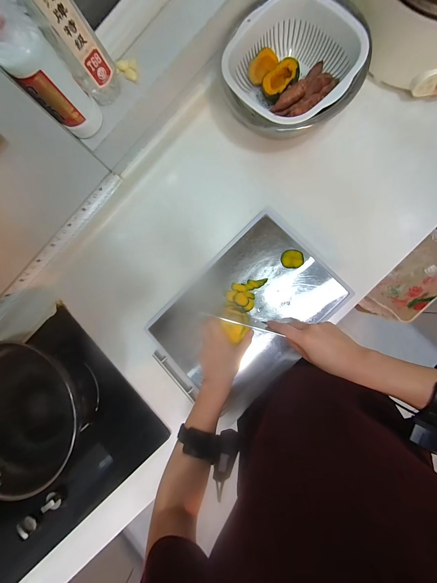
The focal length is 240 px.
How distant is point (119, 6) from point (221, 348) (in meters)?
0.67

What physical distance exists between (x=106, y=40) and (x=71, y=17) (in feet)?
0.47

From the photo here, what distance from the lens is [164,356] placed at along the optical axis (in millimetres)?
569

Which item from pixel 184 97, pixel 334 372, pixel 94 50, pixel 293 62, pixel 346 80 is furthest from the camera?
pixel 184 97

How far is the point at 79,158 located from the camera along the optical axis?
476 millimetres

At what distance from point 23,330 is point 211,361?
1.918 feet

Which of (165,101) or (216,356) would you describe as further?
(165,101)

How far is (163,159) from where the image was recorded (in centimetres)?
60.4

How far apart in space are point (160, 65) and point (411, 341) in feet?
4.82

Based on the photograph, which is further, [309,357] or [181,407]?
[181,407]

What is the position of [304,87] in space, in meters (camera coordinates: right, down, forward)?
(0.178, -0.422, 0.488)

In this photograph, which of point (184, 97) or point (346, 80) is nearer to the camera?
point (346, 80)

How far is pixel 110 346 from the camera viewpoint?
1.984ft

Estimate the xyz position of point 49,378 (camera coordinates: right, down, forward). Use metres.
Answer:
(-0.373, 0.191, 0.521)

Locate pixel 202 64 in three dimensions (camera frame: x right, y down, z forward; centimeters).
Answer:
(-3.4, -49.9, 52.0)

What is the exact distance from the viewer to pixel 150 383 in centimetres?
57.1

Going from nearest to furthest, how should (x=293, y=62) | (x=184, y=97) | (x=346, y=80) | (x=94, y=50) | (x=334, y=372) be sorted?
1. (x=334, y=372)
2. (x=94, y=50)
3. (x=346, y=80)
4. (x=293, y=62)
5. (x=184, y=97)

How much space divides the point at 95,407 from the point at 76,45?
717 mm

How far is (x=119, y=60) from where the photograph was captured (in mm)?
475

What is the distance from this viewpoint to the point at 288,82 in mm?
500

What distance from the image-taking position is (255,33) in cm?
49.3

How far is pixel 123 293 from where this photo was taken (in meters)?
0.62

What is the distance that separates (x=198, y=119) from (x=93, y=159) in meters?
0.27
